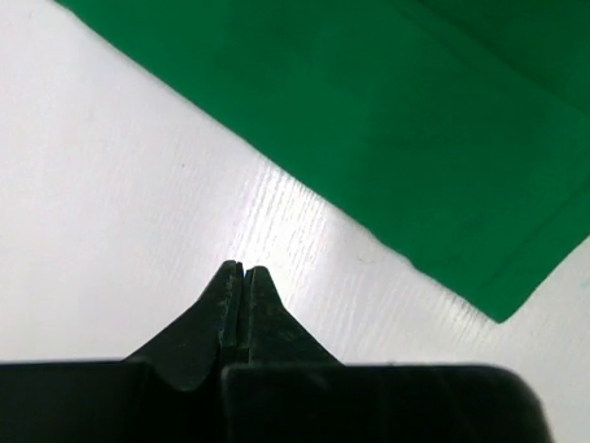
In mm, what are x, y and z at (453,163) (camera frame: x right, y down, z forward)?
(85, -31, 276)

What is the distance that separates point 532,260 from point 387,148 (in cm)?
9.9

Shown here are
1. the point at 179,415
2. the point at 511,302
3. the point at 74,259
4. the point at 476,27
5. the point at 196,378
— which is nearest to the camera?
the point at 179,415

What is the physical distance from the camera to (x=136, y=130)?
0.985 ft

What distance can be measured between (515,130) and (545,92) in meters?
0.02

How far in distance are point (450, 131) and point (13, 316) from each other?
0.981 feet

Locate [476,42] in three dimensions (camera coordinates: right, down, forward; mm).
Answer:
(94, -93, 265)

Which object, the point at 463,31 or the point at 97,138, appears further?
the point at 97,138

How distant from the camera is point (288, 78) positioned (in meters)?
0.28

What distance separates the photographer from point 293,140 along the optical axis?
0.29 meters

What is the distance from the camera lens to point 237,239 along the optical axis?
301 millimetres

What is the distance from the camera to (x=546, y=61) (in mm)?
261

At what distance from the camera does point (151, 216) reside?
30.6 cm

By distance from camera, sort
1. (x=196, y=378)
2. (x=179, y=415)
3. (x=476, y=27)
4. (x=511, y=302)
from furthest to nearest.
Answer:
(x=511, y=302) → (x=476, y=27) → (x=196, y=378) → (x=179, y=415)

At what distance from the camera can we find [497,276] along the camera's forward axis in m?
0.28

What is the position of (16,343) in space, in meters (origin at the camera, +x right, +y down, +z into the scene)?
(-0.189, 0.083, 0.333)

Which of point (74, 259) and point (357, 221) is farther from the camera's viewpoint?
point (74, 259)

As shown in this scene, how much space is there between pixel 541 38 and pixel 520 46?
0.40 inches

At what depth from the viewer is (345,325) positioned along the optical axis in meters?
0.30

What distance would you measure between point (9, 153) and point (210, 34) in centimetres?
15.2

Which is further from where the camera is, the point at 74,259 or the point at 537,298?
the point at 74,259

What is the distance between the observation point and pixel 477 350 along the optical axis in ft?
0.96

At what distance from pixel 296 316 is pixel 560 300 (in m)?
0.15
